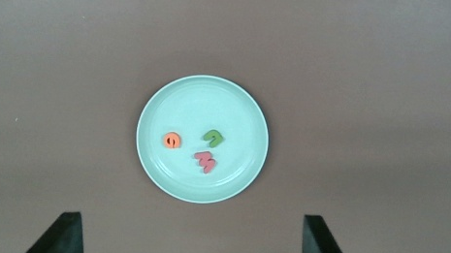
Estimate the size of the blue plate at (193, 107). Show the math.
Actual size ≈ 19.9 cm
Edge pixels: (137, 139), (268, 139)
Apparent size = 268 − 137 = 131 px
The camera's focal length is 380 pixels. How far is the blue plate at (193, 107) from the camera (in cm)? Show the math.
Depth = focal length × actual size / apparent size = 380 × 19.9 / 131 = 57.7 cm
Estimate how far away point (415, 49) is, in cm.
56.6
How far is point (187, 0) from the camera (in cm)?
56.3
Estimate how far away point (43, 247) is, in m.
0.121
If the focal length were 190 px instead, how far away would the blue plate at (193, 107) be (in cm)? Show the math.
Depth = focal length × actual size / apparent size = 190 × 19.9 / 131 = 28.9 cm
